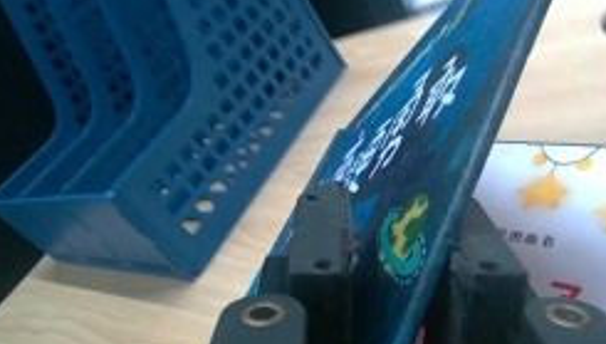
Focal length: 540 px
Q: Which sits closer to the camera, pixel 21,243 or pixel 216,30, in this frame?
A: Pixel 216,30.
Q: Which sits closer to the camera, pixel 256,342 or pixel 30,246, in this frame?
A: Pixel 256,342.
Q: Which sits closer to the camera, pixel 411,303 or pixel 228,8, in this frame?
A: Pixel 411,303.
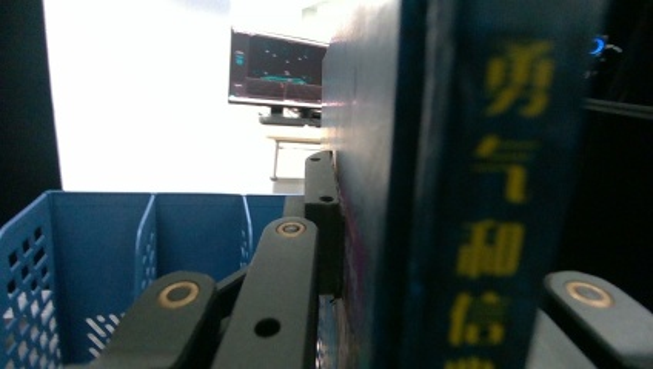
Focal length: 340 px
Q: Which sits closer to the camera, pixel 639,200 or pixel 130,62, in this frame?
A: Pixel 639,200.
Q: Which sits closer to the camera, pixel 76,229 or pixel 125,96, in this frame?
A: Pixel 76,229.
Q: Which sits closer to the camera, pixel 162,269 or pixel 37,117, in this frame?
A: Pixel 162,269.
